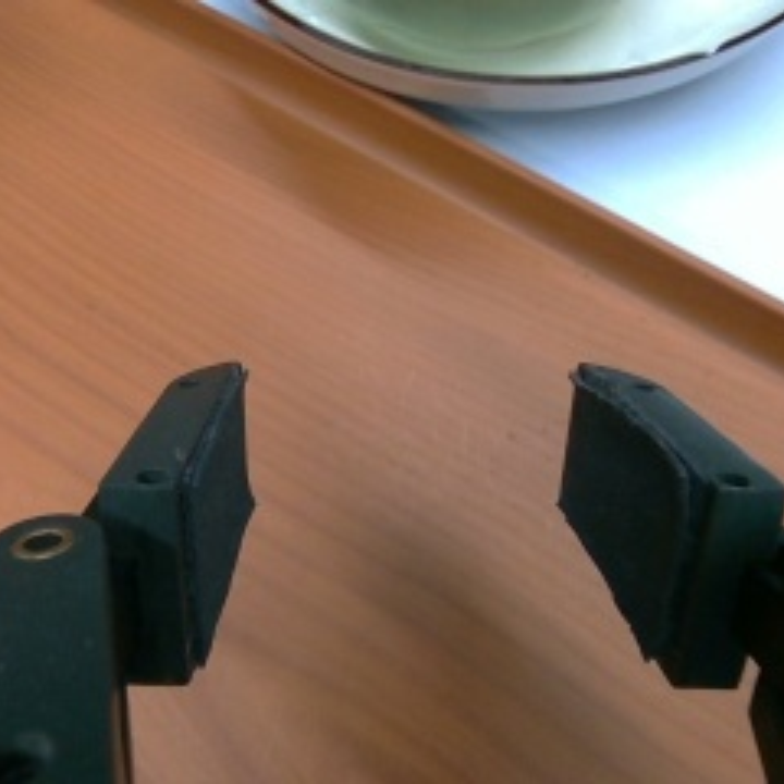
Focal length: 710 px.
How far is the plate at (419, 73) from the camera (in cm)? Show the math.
Physical size ≈ 10.0 cm
Edge pixels: (302, 55), (743, 55)
Size in the image = 743 - 302 = 441 px
Depth = focal length * physical size / size in the image = 710 * 10.0 / 441 = 16.1 cm
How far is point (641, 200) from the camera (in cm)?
17.2
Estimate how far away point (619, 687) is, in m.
0.129
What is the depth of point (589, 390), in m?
0.095
